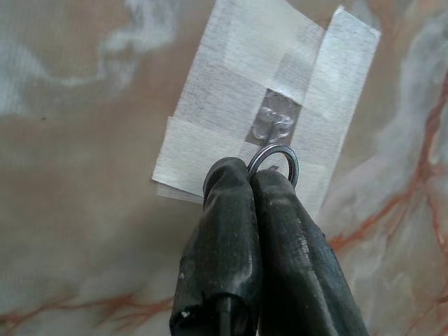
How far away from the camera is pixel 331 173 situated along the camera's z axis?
15.8 cm

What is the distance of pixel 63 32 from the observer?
0.094 metres

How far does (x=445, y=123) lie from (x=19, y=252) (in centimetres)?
24.7

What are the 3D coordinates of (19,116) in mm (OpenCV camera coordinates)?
(-69, -16, 94)

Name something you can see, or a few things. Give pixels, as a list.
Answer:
- key ring (274,160)

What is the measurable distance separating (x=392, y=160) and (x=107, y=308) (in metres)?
0.182

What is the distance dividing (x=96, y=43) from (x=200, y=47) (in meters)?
0.037

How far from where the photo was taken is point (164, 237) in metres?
0.129

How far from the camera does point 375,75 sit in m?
0.149

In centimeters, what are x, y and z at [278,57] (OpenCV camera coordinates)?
(2.4, -4.7, 12.3)

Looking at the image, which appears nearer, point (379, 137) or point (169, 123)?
point (169, 123)

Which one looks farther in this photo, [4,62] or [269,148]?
[269,148]

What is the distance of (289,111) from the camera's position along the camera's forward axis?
0.441 ft

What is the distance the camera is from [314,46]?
12.9 centimetres

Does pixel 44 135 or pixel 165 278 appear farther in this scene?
pixel 165 278

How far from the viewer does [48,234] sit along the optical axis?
10.8 cm

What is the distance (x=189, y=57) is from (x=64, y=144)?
5.7cm

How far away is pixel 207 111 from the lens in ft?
0.387
